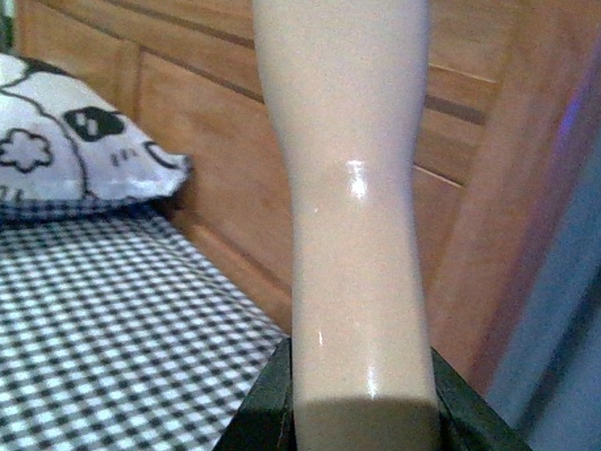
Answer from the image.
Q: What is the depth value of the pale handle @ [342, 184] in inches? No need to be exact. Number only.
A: 4
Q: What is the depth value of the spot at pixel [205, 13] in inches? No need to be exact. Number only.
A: 28
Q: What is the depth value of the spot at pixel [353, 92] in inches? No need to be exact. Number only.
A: 4
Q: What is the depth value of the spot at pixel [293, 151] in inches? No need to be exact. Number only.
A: 4
